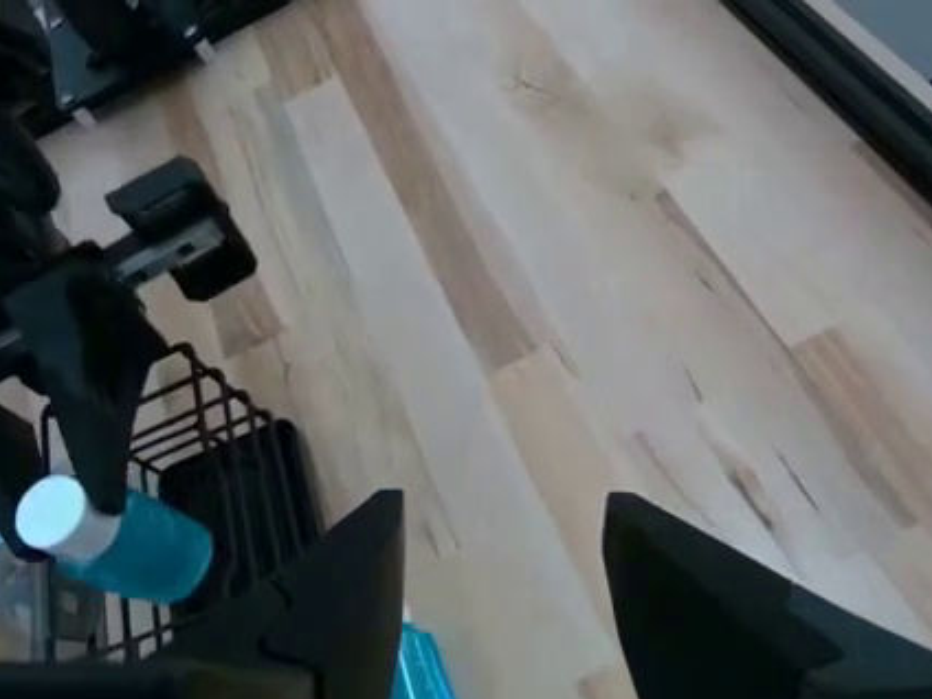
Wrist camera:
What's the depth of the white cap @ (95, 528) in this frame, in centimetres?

21.5

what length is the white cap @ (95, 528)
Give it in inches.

1.2

